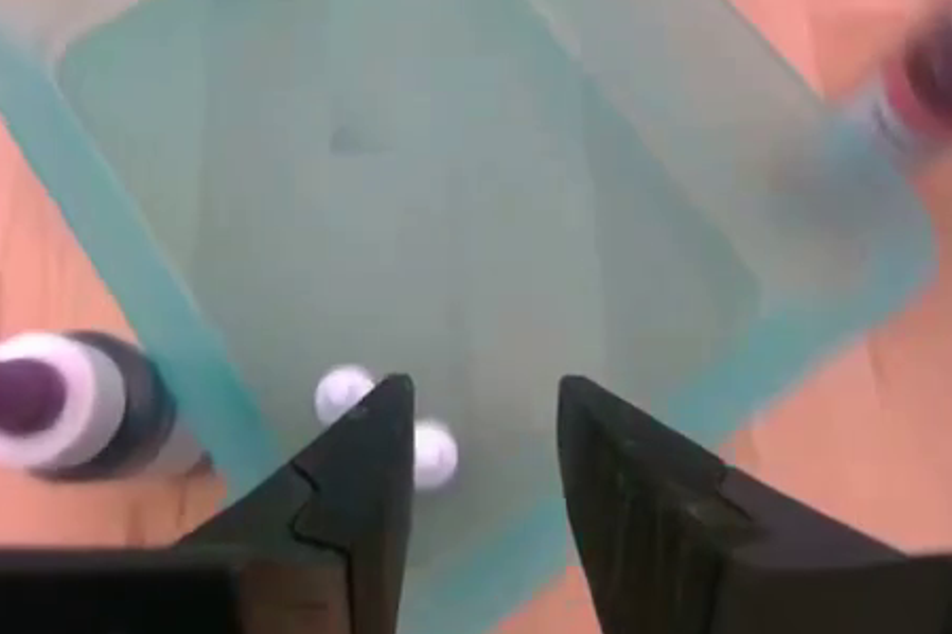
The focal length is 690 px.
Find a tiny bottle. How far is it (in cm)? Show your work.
Pixel: (60, 401)
Edge pixels: (63, 334), (70, 480)
Span in pixels = √((70 − 63)² + (480 − 334)²) = 146 px
Actual span ≈ 3.1 cm
Depth = focal length × actual span ÷ span in pixels = 690 × 3.1 ÷ 146 = 14.7 cm
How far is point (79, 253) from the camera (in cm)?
23.8
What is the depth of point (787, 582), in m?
0.05
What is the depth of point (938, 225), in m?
0.25
